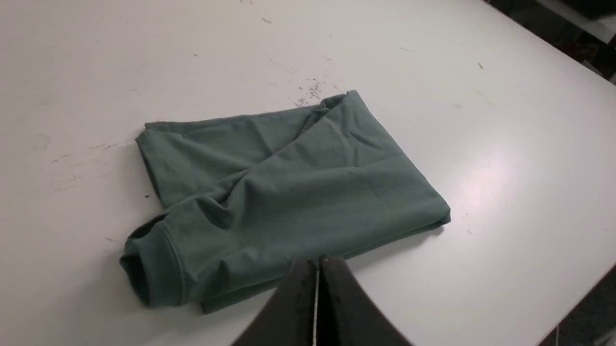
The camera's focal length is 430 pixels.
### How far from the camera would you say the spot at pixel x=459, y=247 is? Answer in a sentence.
It's 20.0 inches away.

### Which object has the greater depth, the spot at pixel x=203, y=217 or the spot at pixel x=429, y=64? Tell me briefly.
The spot at pixel x=429, y=64, by depth.

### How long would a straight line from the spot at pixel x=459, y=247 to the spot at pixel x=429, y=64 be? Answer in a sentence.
The distance is about 15.6 inches.

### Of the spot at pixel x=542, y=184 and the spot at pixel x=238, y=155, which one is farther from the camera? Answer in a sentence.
I'd go with the spot at pixel x=542, y=184.

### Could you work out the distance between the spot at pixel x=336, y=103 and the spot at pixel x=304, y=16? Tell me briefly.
10.7 inches or so.

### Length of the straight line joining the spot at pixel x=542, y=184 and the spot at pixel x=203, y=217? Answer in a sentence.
It's about 19.2 inches.

